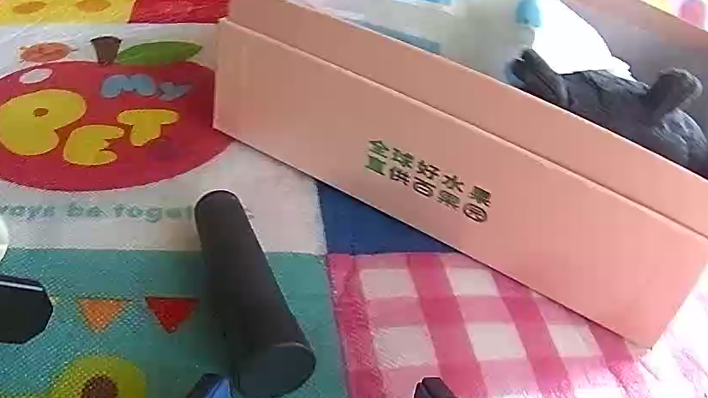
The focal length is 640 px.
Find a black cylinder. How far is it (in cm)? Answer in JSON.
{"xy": [268, 351], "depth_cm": 16.2}
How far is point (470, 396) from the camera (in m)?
0.182
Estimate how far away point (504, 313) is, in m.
0.210
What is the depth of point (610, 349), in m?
0.204
